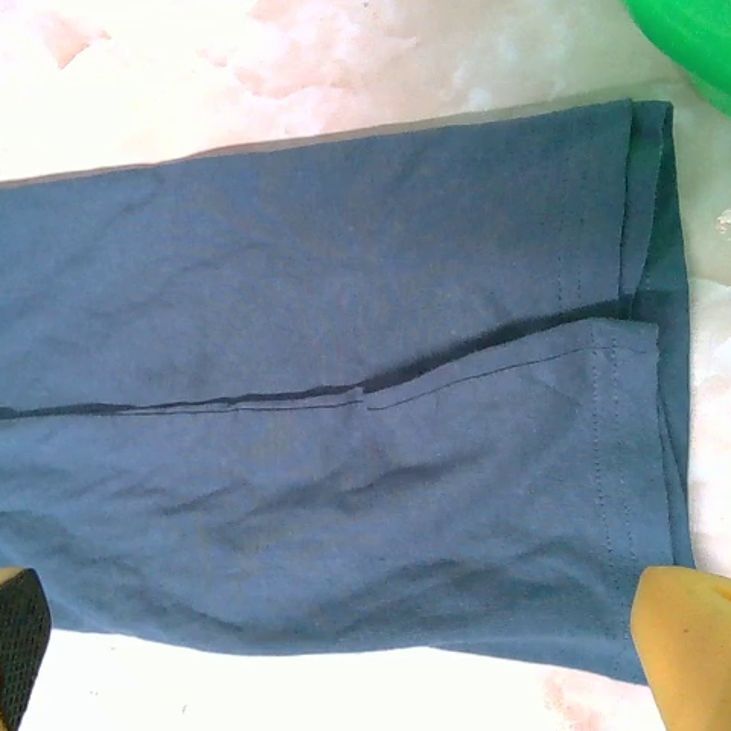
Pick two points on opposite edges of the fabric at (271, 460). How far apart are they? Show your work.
Physical span ~ 20.4 cm
Opposite edges: (271, 153), (271, 654)
Span in pixels = 654 - 153 = 501 px
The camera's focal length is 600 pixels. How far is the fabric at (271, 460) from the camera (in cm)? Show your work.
Depth = focal length * physical span / span in pixels = 600 * 20.4 / 501 = 24.4 cm
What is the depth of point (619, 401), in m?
0.195
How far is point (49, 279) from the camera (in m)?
0.285
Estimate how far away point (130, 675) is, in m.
0.264
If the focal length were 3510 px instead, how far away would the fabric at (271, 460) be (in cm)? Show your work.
Depth = focal length * physical span / span in pixels = 3510 * 20.4 / 501 = 142.9 cm
